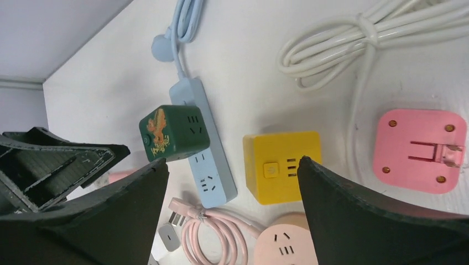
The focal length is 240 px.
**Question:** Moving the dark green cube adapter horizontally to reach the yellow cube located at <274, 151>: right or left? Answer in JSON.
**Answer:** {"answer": "right"}

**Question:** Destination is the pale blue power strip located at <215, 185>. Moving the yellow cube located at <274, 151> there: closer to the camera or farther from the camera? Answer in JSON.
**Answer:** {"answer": "farther"}

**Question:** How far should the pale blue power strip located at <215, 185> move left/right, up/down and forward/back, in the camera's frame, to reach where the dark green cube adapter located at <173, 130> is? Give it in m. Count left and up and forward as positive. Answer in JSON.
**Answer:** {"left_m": 0.042, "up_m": 0.069, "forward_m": -0.043}

